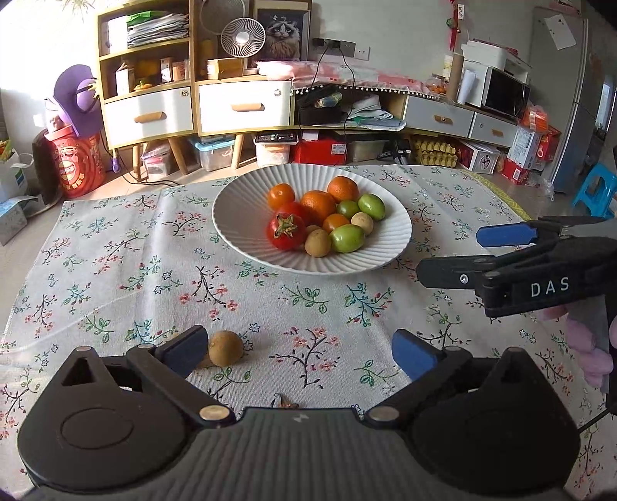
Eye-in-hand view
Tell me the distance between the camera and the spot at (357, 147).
1.234 m

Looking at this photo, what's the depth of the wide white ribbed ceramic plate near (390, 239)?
0.274 m

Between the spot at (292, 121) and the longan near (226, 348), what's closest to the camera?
The longan near (226, 348)

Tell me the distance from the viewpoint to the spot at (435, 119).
1.163 m

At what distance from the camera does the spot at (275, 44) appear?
1.002 m

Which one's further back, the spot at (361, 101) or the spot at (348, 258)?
The spot at (361, 101)

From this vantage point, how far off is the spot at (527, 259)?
0.099 m

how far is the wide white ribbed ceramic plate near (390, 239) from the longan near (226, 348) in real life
0.183 m

